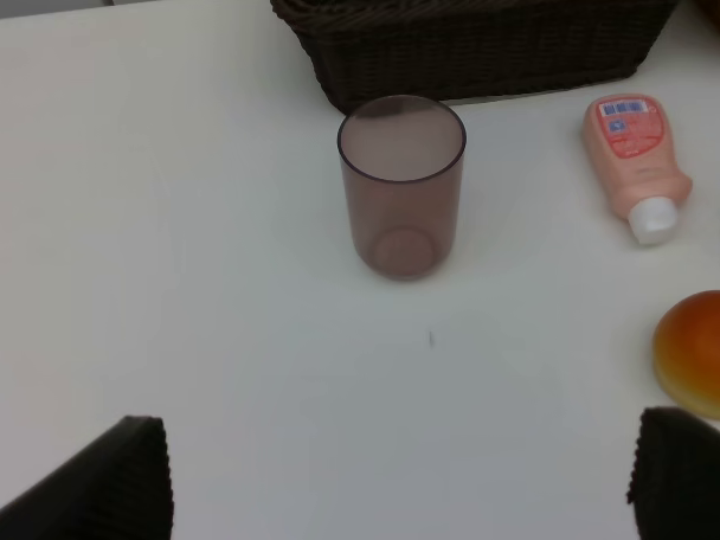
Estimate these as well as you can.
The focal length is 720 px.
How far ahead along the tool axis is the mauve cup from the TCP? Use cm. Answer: 30.1
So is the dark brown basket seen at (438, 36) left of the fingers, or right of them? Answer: right
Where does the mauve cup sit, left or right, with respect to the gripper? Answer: right
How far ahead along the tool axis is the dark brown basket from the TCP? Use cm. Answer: 38.5
